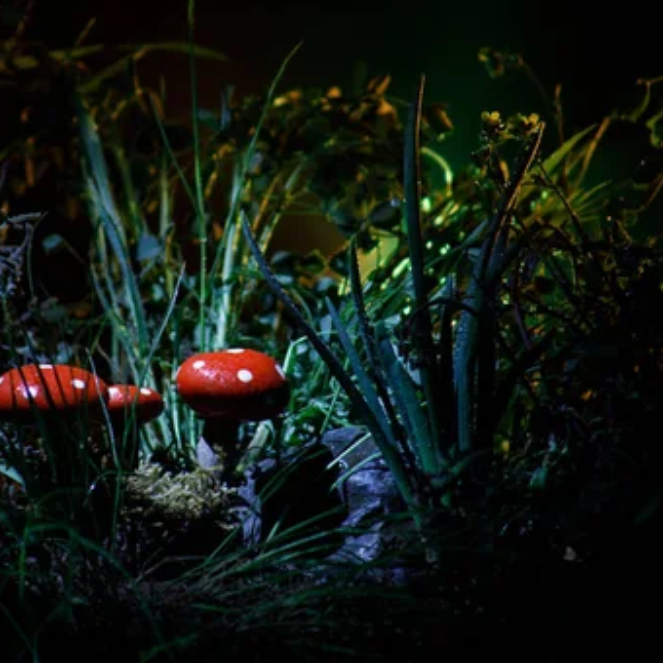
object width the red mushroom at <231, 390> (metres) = 0.075
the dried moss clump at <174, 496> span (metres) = 0.072
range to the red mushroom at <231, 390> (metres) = 0.777
